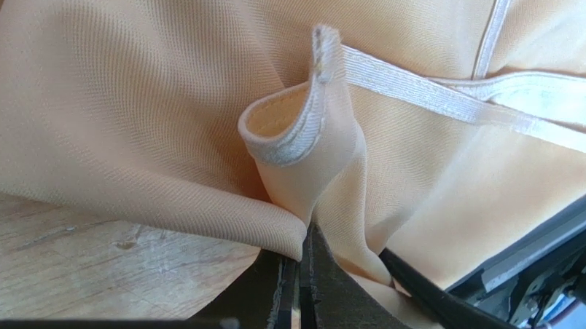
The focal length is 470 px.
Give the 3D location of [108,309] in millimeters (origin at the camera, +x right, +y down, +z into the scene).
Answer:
(-53, 42, 134)

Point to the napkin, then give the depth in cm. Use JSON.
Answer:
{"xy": [188, 50], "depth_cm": 10.6}

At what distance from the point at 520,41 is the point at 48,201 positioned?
16.6cm

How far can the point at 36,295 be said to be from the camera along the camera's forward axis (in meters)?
0.118

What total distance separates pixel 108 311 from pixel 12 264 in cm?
3.4

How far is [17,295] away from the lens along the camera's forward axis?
4.52 inches

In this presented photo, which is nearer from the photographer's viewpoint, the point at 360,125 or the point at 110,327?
the point at 110,327

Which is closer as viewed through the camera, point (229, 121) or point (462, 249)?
point (229, 121)

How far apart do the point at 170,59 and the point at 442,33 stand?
8.9 centimetres

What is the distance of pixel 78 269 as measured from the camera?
0.121 metres

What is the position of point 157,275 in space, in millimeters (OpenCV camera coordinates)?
(-40, 33, 138)

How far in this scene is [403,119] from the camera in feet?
0.532

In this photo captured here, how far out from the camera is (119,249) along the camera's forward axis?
12.5 centimetres

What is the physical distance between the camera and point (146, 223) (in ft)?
0.366

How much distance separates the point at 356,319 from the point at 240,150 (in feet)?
0.213

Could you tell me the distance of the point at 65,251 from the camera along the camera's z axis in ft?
0.381

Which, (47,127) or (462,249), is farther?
(462,249)

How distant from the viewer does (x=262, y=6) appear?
111 mm
